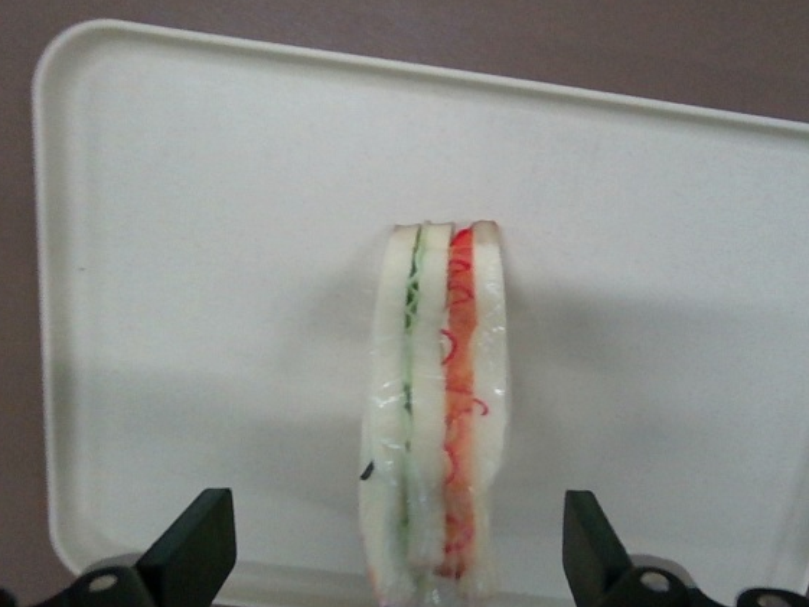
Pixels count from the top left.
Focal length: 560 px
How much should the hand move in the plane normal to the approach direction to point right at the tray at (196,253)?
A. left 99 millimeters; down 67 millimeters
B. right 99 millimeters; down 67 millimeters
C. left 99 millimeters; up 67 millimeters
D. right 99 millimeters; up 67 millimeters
C
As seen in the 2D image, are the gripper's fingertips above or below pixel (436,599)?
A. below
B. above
B
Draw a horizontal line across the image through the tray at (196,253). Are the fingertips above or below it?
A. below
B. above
A
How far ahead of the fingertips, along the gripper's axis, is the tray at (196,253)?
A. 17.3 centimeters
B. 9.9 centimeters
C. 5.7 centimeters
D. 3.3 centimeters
B
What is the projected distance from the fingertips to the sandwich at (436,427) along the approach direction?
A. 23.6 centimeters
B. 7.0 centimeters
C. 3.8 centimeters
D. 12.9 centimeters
C
